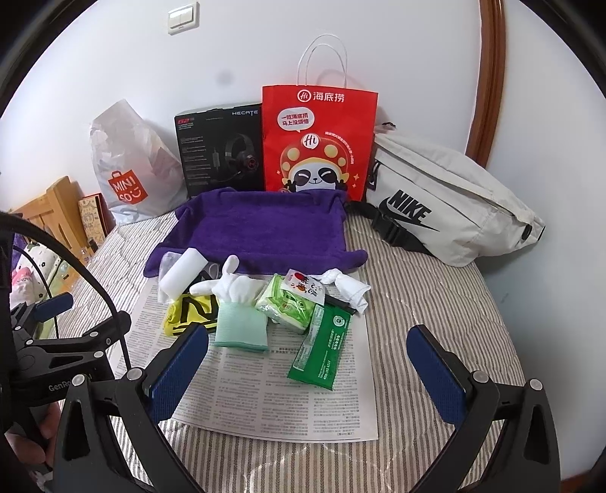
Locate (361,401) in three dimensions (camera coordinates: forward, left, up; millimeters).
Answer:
(232, -63, -168)

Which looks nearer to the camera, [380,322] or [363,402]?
[363,402]

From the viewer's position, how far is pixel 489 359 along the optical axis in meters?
0.258

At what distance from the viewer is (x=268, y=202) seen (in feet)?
1.701

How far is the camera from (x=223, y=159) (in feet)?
1.564

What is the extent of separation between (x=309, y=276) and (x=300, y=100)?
0.341 meters

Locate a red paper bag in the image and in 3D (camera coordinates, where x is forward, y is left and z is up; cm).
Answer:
(318,144), at (44.6, -2.3, 23.5)

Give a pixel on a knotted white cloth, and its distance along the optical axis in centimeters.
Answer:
[350,286], 32.7 centimeters

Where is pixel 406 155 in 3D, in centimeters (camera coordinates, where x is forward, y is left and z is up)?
(39.7, -19.2, 19.9)

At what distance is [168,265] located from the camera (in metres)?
0.349

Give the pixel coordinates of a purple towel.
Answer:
[261,228]

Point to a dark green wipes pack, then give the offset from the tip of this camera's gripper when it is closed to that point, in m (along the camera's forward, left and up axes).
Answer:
[320,347], offset (0.150, -0.015, -0.076)

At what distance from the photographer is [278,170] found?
1.609 ft

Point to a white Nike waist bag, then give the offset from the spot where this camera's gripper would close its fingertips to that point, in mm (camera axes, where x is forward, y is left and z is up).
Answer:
(447,205), offset (231, -251, 131)

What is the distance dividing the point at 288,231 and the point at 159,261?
0.257 m

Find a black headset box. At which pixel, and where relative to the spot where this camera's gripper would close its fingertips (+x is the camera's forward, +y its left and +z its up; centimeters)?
(222, 152), offset (33.6, 19.4, 27.5)

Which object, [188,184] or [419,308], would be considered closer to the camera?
[419,308]

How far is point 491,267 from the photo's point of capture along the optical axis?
0.476 meters

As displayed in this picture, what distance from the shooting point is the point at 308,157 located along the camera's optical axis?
1.524 ft

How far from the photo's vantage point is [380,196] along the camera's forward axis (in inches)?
18.63

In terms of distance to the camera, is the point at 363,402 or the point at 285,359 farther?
the point at 285,359

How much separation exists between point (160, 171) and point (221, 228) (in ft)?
0.719

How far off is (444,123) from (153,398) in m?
0.732
